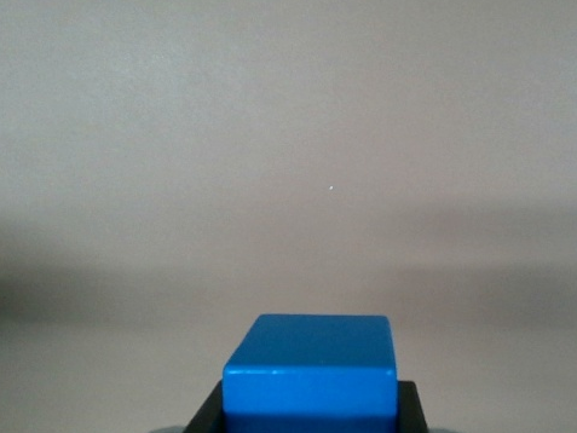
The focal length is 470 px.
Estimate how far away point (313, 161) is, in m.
0.406
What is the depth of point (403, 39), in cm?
38.3
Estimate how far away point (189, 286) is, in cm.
43.4
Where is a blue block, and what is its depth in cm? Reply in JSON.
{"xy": [311, 385], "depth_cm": 13.2}
